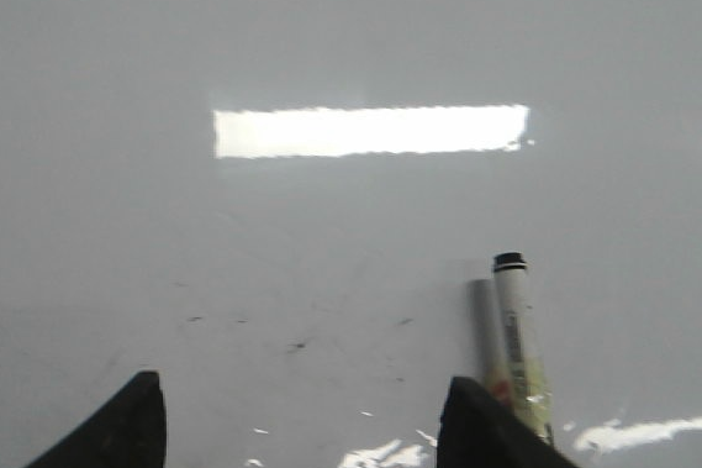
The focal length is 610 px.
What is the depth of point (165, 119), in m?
0.298
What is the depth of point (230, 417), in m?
0.265
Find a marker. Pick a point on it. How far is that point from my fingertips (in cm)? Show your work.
Where the fingertips would meet: pixel (305, 416), depth: about 11.6 cm
Marker: pixel (524, 363), depth: about 28.5 cm
Ahead = object depth - fingertip depth = 28.5 - 11.6 = 16.9 cm
Right of the fingertips: about 10.1 cm
Down from the fingertips: about 2.3 cm
Distance = sqrt(ahead^2 + right^2 + down^2) = sqrt(16.9^2 + 10.1^2 + 2.3^2) = 19.8 cm
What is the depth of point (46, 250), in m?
0.271
